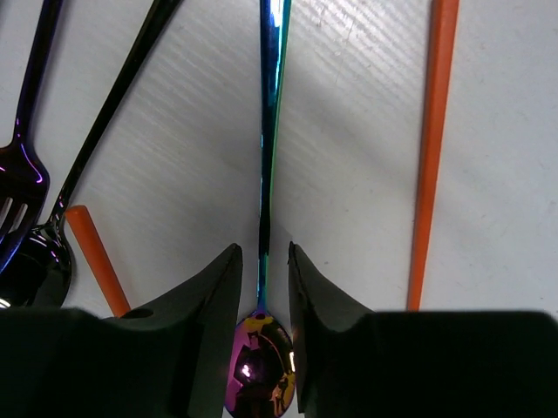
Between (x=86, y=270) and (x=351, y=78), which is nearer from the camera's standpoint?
(x=351, y=78)

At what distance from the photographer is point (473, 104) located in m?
0.129

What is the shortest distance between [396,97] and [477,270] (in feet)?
0.307

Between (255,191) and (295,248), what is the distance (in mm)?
29

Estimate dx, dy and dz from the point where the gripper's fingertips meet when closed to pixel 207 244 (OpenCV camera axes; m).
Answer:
(-0.026, -0.003, 0.004)

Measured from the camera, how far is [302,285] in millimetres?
96

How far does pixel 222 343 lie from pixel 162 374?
0.046 m

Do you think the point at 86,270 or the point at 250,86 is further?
the point at 86,270

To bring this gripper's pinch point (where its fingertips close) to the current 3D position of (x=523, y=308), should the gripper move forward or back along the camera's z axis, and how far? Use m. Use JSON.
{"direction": "forward", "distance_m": 0.023}

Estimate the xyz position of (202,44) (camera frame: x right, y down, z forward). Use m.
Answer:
(-0.027, -0.060, 0.119)

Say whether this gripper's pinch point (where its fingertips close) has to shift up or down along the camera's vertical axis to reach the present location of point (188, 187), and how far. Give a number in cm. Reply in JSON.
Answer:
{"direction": "up", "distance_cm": 2.8}

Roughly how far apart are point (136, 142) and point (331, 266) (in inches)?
3.94

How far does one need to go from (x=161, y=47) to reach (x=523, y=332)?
0.129 m

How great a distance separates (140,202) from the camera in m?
0.145

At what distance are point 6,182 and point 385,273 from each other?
168 mm

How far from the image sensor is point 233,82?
12.5 cm

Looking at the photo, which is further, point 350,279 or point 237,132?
point 350,279

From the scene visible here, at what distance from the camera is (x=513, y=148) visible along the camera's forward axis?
0.449 ft

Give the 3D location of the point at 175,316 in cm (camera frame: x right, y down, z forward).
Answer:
(-2.2, 2.2, 7.2)

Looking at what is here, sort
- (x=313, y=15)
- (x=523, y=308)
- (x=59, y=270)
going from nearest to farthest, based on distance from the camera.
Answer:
1. (x=313, y=15)
2. (x=59, y=270)
3. (x=523, y=308)

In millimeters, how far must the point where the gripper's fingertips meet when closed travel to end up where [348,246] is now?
38

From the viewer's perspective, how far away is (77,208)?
14.4cm

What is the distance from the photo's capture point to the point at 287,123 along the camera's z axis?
13.1 centimetres

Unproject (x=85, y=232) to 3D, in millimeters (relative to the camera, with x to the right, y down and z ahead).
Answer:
(-85, 8, 148)

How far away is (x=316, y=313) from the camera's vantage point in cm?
7.5

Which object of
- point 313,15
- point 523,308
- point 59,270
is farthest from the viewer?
point 523,308

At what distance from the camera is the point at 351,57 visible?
12.2 cm
